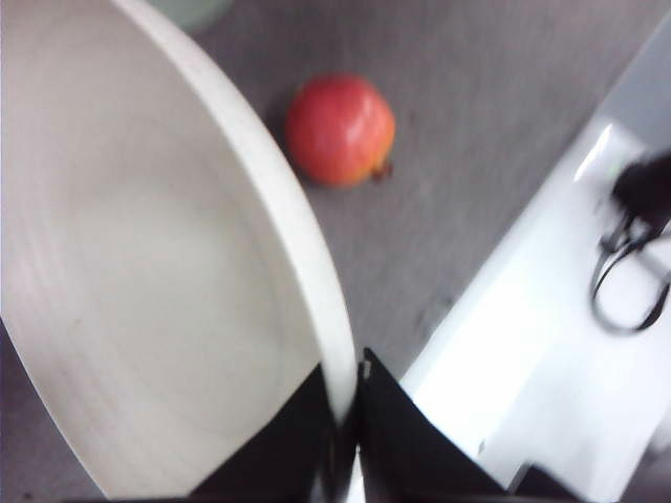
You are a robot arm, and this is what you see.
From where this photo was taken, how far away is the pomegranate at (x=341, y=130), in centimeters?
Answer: approx. 32.8 cm
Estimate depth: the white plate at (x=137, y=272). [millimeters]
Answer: approx. 175 mm
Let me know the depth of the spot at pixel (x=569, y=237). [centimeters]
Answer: approx. 42.6 cm
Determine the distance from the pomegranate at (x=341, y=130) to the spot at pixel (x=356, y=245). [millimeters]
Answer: approx. 98 mm
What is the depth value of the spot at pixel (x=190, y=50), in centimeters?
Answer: approx. 8.7 cm
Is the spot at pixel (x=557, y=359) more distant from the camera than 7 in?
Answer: yes
